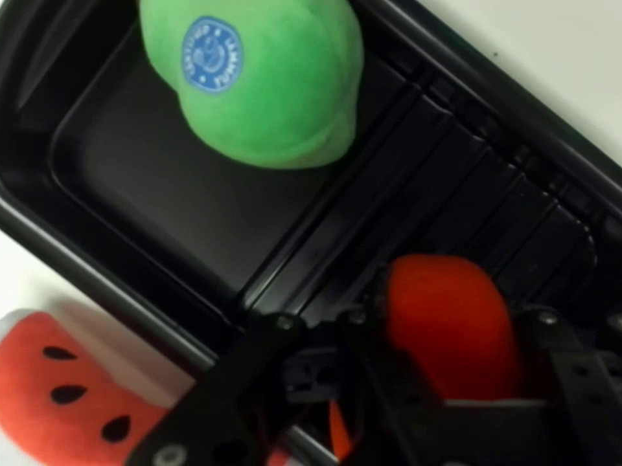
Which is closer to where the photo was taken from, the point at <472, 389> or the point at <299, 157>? point at <472, 389>
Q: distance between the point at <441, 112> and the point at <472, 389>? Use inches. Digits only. 4.4
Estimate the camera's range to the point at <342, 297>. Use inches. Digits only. 7.6
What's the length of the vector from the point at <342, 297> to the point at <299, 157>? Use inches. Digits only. 2.7
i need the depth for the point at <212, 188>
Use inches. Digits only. 7.8
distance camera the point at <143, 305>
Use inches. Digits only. 7.0
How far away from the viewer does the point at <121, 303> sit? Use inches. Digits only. 7.1
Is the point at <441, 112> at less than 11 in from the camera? Yes
